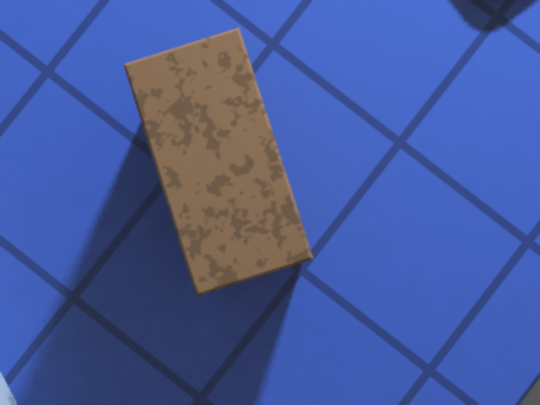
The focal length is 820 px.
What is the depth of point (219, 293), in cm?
28.6
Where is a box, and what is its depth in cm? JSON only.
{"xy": [218, 162], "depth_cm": 23.1}
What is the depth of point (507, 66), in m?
0.290
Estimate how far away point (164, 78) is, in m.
0.232
